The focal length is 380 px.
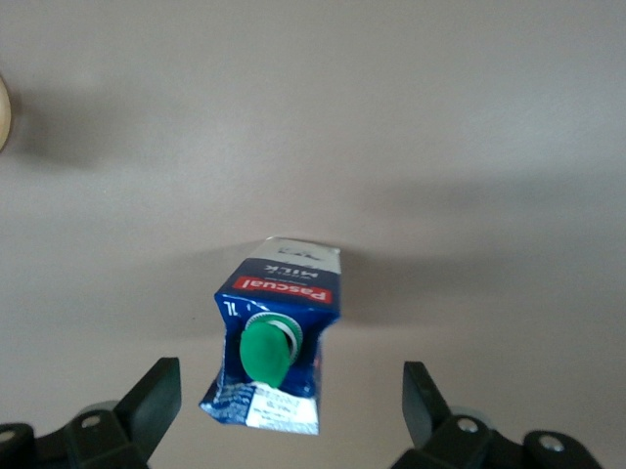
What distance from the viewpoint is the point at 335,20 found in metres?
0.355

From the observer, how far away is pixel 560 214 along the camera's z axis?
38.0cm

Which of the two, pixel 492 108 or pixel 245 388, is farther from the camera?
pixel 492 108

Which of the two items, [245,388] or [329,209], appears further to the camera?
[329,209]

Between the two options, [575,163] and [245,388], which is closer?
[245,388]

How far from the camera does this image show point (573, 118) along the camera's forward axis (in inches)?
14.32

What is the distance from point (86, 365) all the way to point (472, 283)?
0.435 metres

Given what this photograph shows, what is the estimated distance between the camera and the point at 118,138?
380 mm

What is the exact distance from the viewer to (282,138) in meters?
0.375

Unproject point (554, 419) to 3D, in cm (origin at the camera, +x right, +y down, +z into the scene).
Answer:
(26.5, 20.1, 41.8)

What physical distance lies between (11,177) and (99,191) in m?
0.093

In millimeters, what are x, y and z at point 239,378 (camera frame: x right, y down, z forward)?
(-42, 77, 208)

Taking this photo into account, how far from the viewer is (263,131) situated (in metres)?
0.375

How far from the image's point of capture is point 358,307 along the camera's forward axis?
403 mm

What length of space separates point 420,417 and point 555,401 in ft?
1.270

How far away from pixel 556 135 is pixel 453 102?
0.106 m

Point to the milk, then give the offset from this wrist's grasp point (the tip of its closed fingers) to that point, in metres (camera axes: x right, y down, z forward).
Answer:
[275, 338], offset (-0.010, -0.011, 0.028)

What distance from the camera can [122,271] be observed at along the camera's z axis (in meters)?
0.404
